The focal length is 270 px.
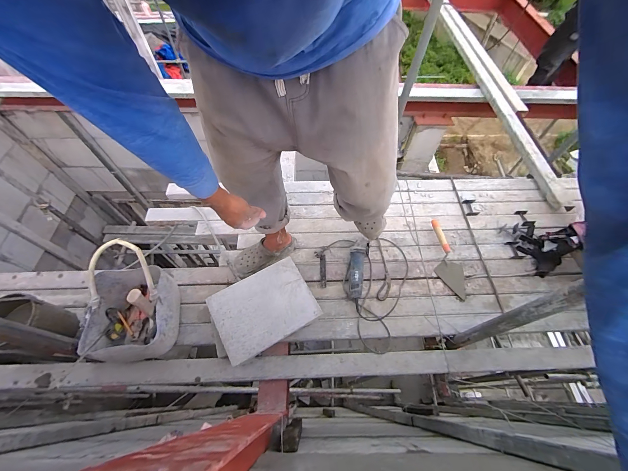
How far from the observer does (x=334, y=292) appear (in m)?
1.157

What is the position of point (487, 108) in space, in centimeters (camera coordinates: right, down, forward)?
(118.9, -87.0, 184.0)

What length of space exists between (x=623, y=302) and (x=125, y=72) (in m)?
0.474

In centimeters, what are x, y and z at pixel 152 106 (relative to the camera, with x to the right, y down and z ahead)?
(-22.1, -17.7, 36.9)

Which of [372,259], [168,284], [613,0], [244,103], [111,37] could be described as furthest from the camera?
[372,259]

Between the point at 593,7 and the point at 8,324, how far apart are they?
109.9cm

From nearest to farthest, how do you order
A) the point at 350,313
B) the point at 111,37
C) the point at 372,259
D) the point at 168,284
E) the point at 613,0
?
the point at 613,0 → the point at 111,37 → the point at 168,284 → the point at 350,313 → the point at 372,259

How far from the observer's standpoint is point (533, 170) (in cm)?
150.3

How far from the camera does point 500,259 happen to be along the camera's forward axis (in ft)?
4.119

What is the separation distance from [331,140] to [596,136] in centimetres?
42.9

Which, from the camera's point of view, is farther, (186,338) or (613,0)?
(186,338)

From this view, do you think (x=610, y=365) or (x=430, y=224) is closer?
(x=610, y=365)

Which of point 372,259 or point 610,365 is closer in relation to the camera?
point 610,365

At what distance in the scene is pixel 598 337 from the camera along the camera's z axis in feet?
0.509

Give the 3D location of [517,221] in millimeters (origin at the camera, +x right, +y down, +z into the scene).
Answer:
(1023, -69, 1352)

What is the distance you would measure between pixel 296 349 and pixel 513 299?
938mm

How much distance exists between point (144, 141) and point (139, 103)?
0.056m

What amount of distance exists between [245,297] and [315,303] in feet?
0.865

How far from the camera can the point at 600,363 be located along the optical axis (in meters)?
0.154

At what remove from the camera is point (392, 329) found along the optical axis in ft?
3.500

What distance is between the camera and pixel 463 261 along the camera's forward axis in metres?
1.241

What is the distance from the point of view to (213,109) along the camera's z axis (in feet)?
1.906

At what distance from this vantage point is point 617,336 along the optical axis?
14.5 cm
